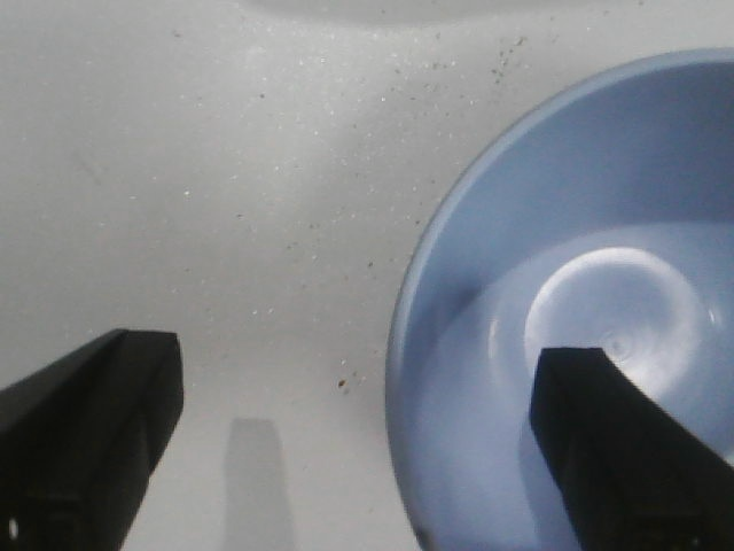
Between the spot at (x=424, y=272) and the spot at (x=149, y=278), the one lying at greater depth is the spot at (x=149, y=278).
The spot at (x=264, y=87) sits 7.1 inches from the camera.
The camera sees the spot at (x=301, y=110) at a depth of 7.1 inches.
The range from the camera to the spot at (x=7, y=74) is 7.2 inches.
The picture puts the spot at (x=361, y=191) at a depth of 7.0 inches.
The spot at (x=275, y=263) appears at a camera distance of 7.0 inches.
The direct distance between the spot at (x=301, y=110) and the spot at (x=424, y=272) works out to 3.3 inches.
